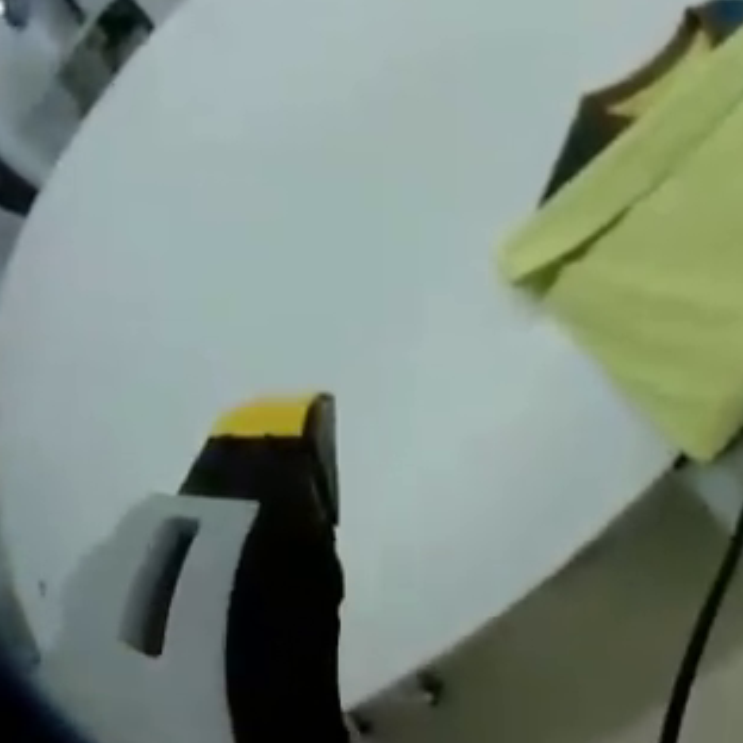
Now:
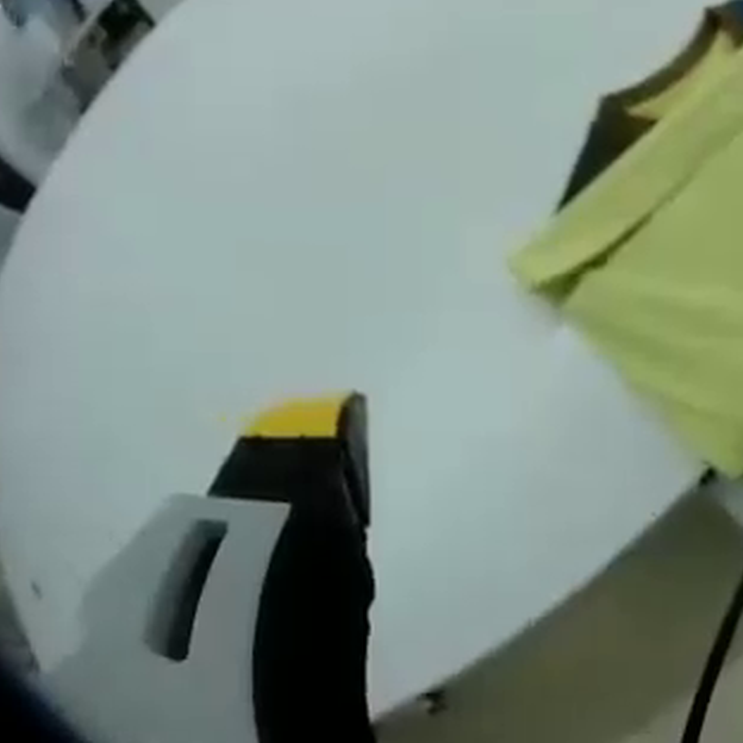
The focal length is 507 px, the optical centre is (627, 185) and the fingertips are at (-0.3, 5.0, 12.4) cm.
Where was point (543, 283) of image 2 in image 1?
[524, 276]
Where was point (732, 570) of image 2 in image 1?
[711, 558]
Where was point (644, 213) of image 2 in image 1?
[622, 207]
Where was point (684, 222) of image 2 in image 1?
[662, 216]
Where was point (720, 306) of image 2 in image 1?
[695, 297]
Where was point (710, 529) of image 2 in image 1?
[683, 515]
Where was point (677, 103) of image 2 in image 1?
[656, 101]
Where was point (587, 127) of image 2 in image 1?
[568, 125]
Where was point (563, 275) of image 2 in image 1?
[543, 268]
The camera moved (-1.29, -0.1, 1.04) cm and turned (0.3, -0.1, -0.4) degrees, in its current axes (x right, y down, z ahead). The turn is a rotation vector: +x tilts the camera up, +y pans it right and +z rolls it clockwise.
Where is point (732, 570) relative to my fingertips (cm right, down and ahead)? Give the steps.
Match in image 1: (711, 558)
Lens distortion: too large to triangulate
Depth ≈ 19.5 cm
Right of the camera ≈ 5.2 cm
Down from the camera ≈ 19.2 cm
From the fingertips = (right, down, depth) - fingertips = (5.2, 19.2, 19.5) - (-0.3, 5.0, 12.4) = (5.5, 14.2, 7.1) cm
If I closed now, would that point be between the fingertips? no
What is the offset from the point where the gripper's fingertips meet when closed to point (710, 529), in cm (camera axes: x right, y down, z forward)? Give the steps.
Match in image 1: (683, 515)
Lens distortion: too large to triangulate
Depth ≈ 20.9 cm
Right of the camera ≈ 4.2 cm
Down from the camera ≈ 17.3 cm
From the fingertips = (right, down, depth) - fingertips = (4.2, 17.3, 20.9) - (-0.3, 5.0, 12.4) = (4.5, 12.3, 8.5) cm
If I closed now, would that point be between the fingertips? no
